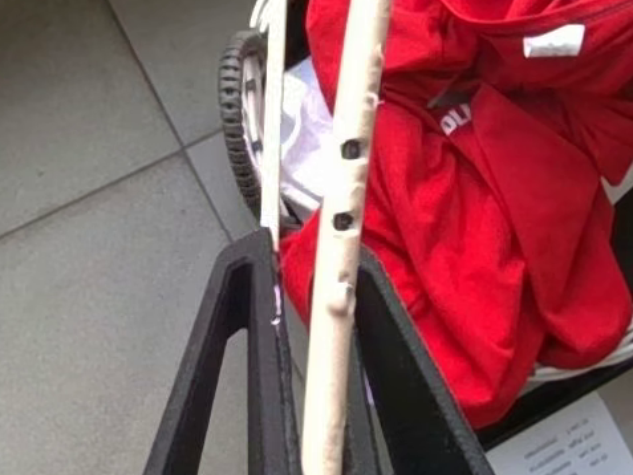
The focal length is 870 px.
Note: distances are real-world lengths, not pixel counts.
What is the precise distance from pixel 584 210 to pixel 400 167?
12.3 centimetres

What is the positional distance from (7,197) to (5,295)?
103 mm

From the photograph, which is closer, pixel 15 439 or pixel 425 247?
pixel 425 247

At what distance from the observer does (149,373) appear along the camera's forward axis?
0.862 meters

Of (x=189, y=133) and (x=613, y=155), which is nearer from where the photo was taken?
(x=613, y=155)

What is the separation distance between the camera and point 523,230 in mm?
565

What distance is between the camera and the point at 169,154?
3.002 ft

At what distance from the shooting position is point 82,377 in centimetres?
84.7

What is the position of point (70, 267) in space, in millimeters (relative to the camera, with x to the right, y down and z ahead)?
(-255, 31, 868)

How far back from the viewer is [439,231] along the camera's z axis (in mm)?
564

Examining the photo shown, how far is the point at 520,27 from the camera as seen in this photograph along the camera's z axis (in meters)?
0.537

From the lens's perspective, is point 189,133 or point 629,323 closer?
point 629,323

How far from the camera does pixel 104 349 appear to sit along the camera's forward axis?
85.8cm

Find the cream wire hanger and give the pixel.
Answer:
(341, 202)

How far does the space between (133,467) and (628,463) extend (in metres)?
0.457

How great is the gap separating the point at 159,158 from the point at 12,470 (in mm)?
356

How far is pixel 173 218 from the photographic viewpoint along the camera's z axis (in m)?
0.903

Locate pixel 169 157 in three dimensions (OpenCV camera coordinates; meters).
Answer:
(-0.159, -0.084, 0.915)
